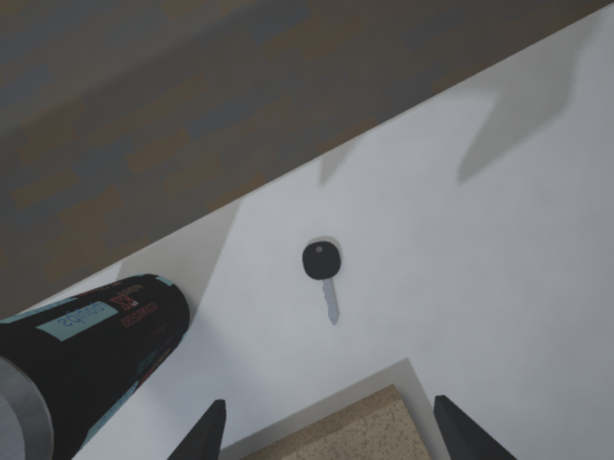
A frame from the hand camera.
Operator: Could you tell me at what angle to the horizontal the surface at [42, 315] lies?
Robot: 90°
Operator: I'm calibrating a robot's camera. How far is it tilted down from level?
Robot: 88°
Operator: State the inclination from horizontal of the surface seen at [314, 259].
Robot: 0°
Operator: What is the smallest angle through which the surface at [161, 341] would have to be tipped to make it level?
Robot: 90°
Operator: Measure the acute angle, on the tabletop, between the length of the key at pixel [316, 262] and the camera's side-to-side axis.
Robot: 79°
